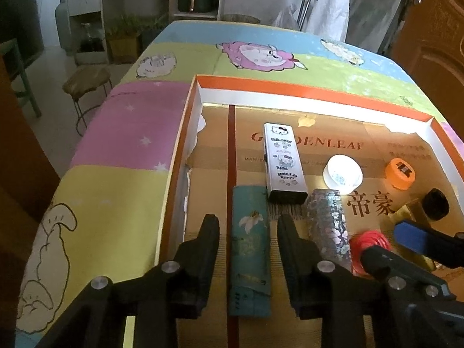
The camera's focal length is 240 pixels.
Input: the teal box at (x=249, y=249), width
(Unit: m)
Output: To grasp the teal box at (x=249, y=249), the gripper must open about 0.02 m.
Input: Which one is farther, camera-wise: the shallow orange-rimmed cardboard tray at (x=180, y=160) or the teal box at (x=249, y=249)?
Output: Given the shallow orange-rimmed cardboard tray at (x=180, y=160) and the teal box at (x=249, y=249), the farther one from the lens is the shallow orange-rimmed cardboard tray.
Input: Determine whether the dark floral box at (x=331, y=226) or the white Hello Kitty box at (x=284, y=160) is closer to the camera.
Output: Of the white Hello Kitty box at (x=284, y=160) and the dark floral box at (x=331, y=226), the one nearer the lens is the dark floral box.
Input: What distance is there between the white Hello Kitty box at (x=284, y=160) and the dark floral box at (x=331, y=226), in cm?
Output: The white Hello Kitty box at (x=284, y=160) and the dark floral box at (x=331, y=226) sit about 6 cm from each other.
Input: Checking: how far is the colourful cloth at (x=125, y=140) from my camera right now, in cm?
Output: The estimated depth of the colourful cloth at (x=125, y=140) from the camera is 18 cm.
